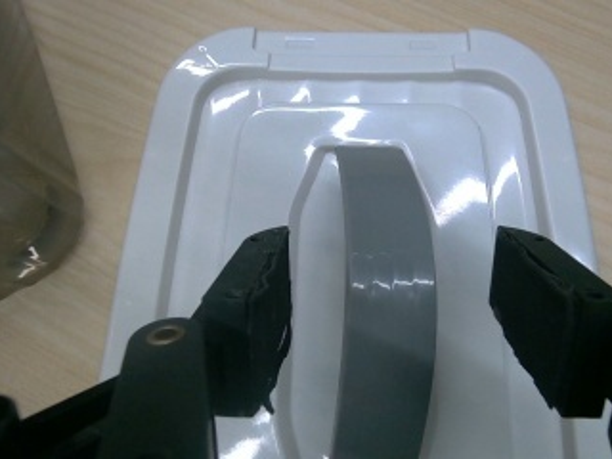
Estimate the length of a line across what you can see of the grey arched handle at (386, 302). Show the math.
Actual span ≈ 2.3 cm
Edges: (347, 302), (435, 304)
Apparent span = √((435 - 347)² + (304 - 302)²) = 88 px
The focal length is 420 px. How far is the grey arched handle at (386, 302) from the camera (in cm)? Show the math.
Distance = focal length · actual span / apparent span = 420 · 2.3 / 88 = 11.0 cm
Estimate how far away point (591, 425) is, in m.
0.13
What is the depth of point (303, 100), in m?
0.18
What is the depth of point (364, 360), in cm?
10.3
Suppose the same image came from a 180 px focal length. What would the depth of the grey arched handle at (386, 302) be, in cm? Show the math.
Distance = focal length · actual span / apparent span = 180 · 2.3 / 88 = 4.7 cm
